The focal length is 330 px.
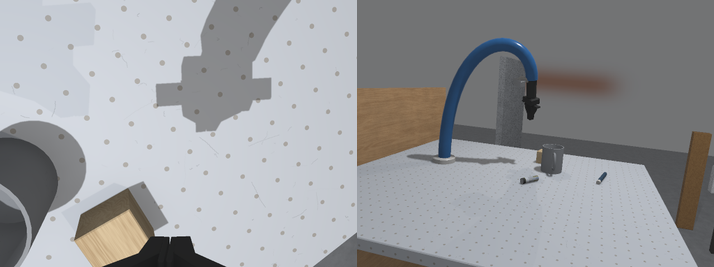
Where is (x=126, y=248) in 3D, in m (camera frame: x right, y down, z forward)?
(-0.046, 0.103, 0.300)

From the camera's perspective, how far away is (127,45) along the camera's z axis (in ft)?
1.040

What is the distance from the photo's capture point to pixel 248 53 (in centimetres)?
33.8

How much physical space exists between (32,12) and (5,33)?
3.0 centimetres

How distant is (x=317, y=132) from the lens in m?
0.370

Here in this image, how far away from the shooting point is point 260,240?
0.386 metres

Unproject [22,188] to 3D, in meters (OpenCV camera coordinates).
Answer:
(-0.110, 0.039, 0.241)

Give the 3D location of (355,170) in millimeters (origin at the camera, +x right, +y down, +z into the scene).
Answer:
(209, 44, 388)

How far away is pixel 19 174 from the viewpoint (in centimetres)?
25.3

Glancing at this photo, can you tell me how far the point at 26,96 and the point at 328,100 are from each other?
0.309m

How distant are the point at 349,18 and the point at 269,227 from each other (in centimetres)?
24.6

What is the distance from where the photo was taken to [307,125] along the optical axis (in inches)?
14.39

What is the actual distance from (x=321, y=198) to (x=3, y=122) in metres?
0.348

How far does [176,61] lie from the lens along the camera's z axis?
12.90 inches

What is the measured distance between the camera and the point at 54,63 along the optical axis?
310mm

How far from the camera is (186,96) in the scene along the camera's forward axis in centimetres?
33.6
